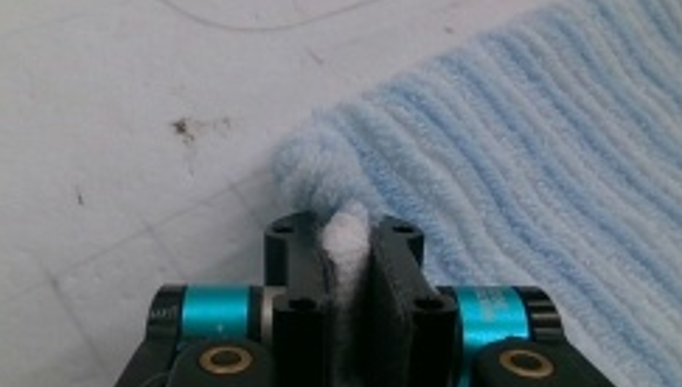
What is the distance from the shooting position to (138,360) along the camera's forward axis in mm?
74

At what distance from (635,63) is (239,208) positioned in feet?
0.424

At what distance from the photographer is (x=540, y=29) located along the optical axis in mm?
180

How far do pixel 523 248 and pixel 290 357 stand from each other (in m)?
0.064

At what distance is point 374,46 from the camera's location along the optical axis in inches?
6.44

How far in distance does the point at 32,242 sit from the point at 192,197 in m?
0.031

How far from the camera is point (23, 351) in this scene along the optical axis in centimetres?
9.3

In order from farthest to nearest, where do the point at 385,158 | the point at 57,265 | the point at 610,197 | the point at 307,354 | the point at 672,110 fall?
the point at 672,110 > the point at 610,197 > the point at 385,158 > the point at 57,265 > the point at 307,354

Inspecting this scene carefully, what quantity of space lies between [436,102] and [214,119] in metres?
0.053

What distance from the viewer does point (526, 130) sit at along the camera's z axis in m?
0.154

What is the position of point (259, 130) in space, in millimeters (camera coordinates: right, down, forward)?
(-18, -14, 135)

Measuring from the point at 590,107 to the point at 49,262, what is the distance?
0.461 feet

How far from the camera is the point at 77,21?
0.137 metres

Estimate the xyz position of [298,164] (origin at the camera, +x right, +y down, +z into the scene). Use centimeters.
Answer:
(-0.8, -0.5, 11.2)

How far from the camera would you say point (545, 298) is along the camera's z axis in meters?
0.086

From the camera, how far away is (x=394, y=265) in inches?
3.45

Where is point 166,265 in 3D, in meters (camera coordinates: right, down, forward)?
(-0.032, 0.013, 0.110)

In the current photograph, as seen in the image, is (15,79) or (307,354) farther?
(15,79)

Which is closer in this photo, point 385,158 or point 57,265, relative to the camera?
point 57,265

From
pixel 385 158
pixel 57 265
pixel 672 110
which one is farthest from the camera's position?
pixel 672 110

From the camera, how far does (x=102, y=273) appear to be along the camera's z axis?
0.344ft

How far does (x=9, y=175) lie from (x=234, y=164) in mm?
44

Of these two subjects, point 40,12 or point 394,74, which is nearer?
point 40,12
